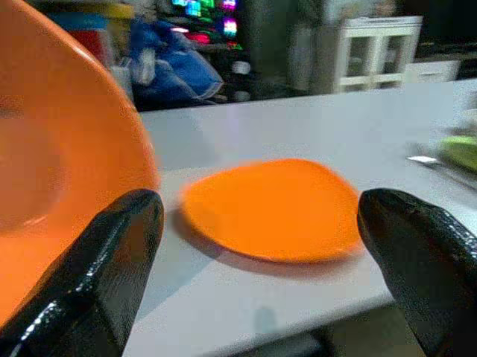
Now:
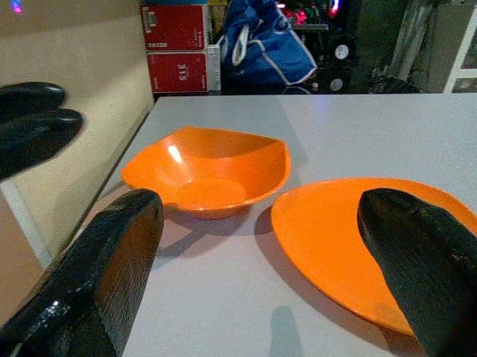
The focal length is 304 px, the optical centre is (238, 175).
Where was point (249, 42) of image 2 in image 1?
[157, 63]
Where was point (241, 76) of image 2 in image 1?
[152, 94]
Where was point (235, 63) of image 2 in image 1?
[146, 83]
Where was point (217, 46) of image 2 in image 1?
[126, 69]
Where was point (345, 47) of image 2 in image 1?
[246, 63]
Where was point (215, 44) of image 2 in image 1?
[123, 67]
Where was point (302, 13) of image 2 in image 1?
[204, 35]
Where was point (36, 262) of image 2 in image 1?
out of view
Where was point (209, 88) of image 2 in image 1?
hidden
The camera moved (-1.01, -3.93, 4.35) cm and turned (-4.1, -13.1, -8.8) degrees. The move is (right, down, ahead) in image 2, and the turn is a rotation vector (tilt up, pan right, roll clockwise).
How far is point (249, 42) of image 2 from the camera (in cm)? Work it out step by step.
In image 1: (157, 63)
Lens distortion: small
Without the rotation = (157, 63) rotated by (4.1, 13.1, 8.8) degrees = (246, 35)
Parallax in y = 35 - 42 = -7 px, too small to triangulate
Estimated depth ~ 82.8 cm
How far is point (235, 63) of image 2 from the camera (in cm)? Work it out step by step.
In image 1: (146, 83)
Lens distortion: small
Without the rotation = (146, 83) rotated by (4.1, 13.1, 8.8) degrees = (233, 55)
Parallax in y = 55 - 63 = -8 px, too small to triangulate
Estimated depth ~ 80.2 cm
